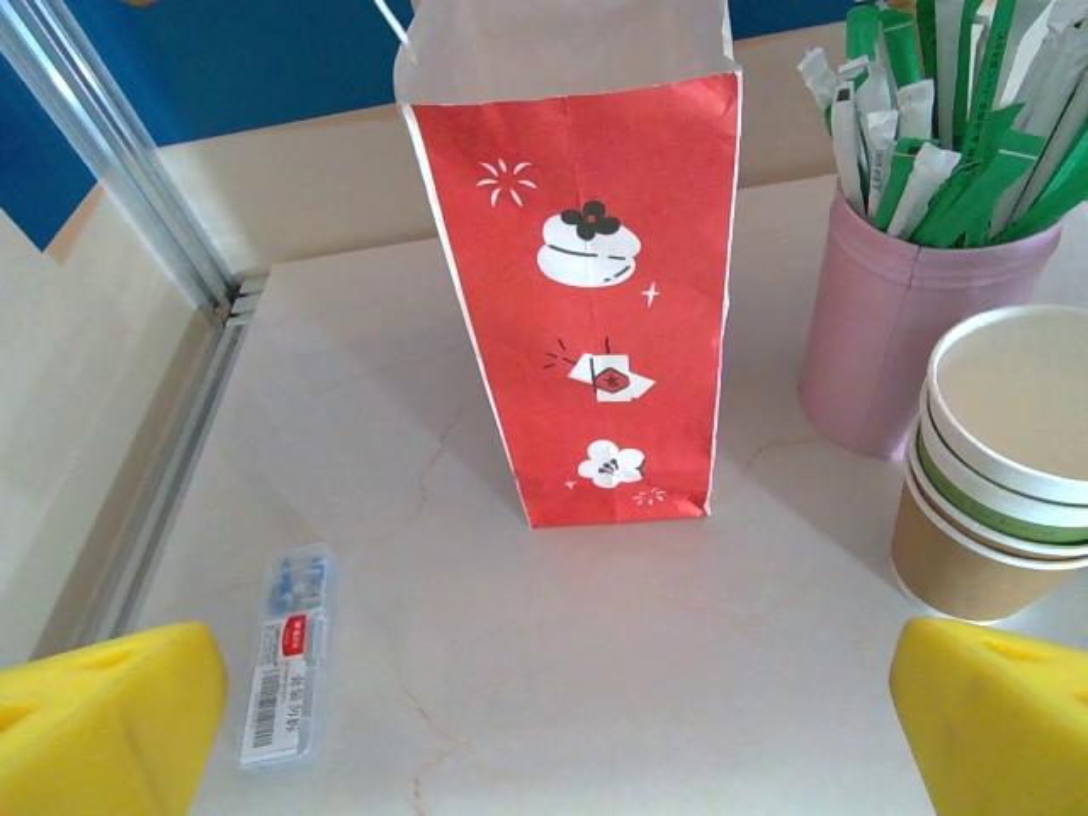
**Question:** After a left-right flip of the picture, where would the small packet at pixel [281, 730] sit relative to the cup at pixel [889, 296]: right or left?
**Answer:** Right.

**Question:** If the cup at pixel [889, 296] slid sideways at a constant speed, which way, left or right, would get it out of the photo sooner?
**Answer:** Right.

